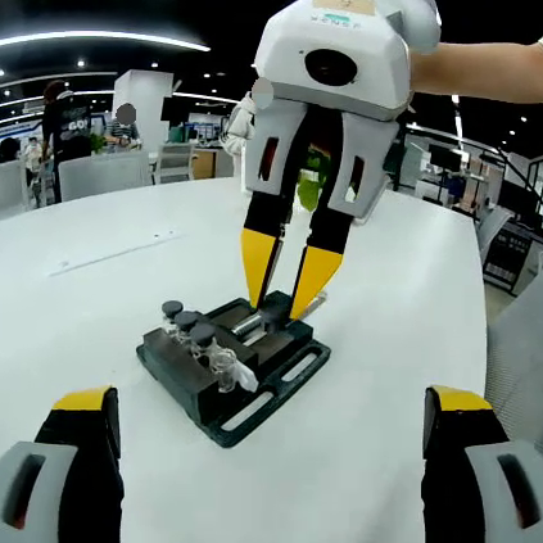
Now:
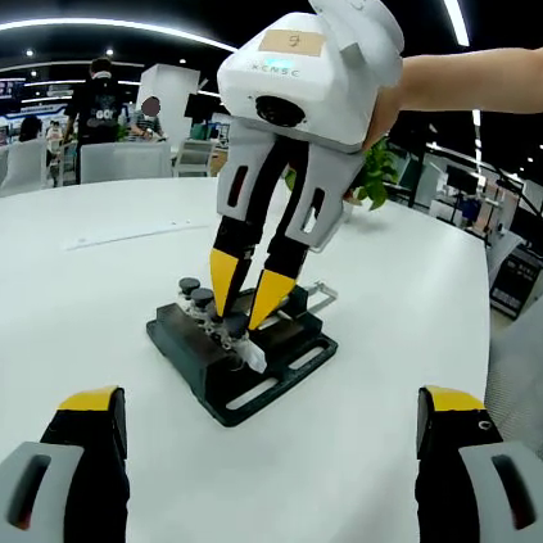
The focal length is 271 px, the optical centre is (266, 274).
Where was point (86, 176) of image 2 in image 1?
[67, 193]
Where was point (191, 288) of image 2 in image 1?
[175, 312]
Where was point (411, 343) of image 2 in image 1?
[406, 339]
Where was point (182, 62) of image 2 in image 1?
[155, 66]
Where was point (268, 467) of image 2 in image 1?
[269, 485]
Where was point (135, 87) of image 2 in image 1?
[109, 96]
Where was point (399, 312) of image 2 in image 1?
[392, 307]
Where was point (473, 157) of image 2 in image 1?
[454, 134]
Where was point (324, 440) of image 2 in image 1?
[322, 453]
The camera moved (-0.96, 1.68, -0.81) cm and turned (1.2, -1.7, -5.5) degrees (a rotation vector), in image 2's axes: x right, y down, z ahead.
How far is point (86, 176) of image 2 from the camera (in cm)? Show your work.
Same point in image 1: (67, 193)
Lens distortion: too large to triangulate
Depth by eye ≈ 98.9 cm
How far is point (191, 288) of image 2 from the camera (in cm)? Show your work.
Same point in image 1: (175, 312)
Lens distortion: small
With the camera's turn undone = (175, 312) rotated by (-1.2, 1.7, 5.5) degrees = (180, 309)
Disparity in y = 309 - 288 = 21 px
Pixels from centre = 309 - 274 = 35 px
Depth = (focal length × move down - pixels from centre × move ahead) / disparity = (271 × 1.68 - 35 × (-0.81)) / 21 = (455.28 - (-28.35)) / 21 = 483.63 / 21 = 23.0 cm
